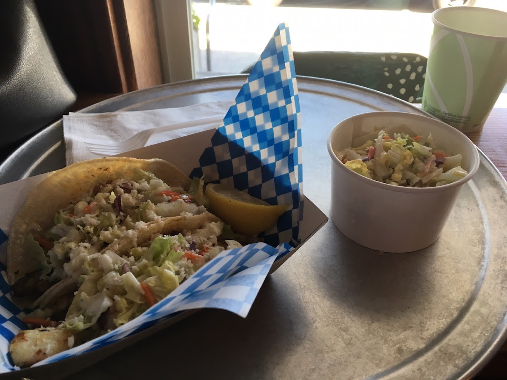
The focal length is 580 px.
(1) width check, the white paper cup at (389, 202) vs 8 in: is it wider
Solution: No.
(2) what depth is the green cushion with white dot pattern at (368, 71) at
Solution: 27.2 in.
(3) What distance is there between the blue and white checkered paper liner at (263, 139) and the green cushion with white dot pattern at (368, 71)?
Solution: 13.3 in.
